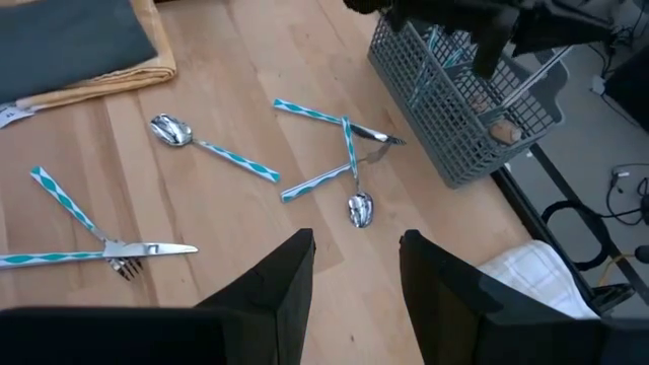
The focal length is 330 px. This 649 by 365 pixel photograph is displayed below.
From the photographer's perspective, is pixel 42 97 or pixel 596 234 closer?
pixel 42 97

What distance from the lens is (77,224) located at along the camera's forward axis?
41.6cm

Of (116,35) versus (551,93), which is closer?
(551,93)

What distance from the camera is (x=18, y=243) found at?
1.298 ft

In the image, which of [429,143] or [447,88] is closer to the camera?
[447,88]

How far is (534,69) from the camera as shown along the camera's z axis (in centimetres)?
42.7

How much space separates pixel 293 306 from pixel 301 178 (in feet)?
1.41

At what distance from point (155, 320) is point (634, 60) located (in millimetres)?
2649

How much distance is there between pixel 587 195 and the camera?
5.360 feet

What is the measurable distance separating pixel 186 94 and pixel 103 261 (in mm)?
274

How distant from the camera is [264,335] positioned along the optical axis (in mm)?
48

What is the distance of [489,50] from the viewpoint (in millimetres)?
290

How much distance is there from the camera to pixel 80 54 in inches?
19.44

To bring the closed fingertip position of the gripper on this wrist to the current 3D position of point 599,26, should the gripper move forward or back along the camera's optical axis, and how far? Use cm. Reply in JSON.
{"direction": "forward", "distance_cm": 19.3}

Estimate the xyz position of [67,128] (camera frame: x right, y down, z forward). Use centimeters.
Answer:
(-37.5, -8.2, 47.0)

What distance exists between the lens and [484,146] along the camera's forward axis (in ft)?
1.42

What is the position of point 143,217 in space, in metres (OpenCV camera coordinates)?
(-0.243, 0.044, 0.434)

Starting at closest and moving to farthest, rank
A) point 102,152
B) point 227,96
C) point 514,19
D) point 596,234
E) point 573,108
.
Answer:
point 514,19, point 102,152, point 227,96, point 596,234, point 573,108

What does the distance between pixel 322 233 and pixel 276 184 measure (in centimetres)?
10.1

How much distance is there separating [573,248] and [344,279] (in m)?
1.36

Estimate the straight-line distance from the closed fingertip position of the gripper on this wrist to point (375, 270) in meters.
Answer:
0.36

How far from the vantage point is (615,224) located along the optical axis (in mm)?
1583

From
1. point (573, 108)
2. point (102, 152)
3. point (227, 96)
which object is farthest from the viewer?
point (573, 108)

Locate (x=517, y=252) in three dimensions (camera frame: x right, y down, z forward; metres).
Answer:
(0.277, 0.099, 0.470)

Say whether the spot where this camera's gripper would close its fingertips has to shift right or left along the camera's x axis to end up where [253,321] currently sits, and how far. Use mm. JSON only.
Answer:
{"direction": "left", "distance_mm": 20}

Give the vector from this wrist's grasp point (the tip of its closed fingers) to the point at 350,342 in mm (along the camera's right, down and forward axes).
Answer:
(20, 179, 300)

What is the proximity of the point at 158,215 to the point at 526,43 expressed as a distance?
18.89 inches
